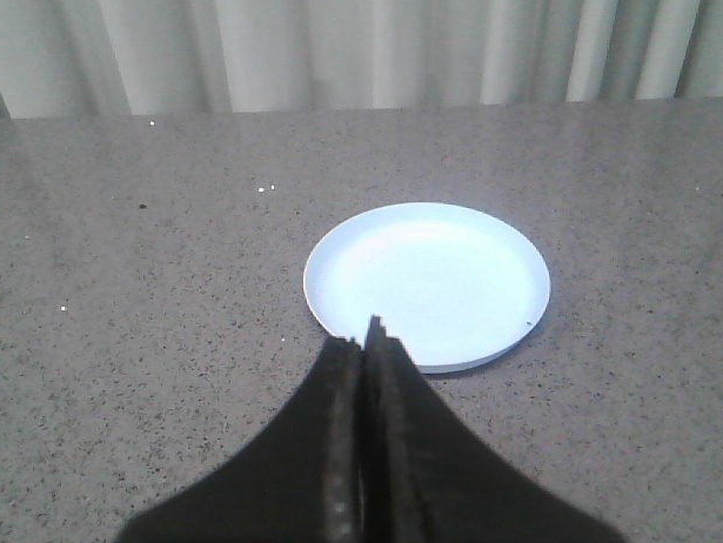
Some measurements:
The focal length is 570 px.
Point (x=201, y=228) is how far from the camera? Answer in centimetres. Estimated at 53.6 centimetres.
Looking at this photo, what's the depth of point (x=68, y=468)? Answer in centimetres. Depth: 35.3 centimetres.
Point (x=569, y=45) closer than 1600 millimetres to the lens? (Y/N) Y
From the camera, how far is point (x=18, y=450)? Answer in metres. Around 0.364 metres.
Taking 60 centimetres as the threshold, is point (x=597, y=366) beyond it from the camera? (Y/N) N
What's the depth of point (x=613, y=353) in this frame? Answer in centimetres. About 39.4 centimetres from the camera.
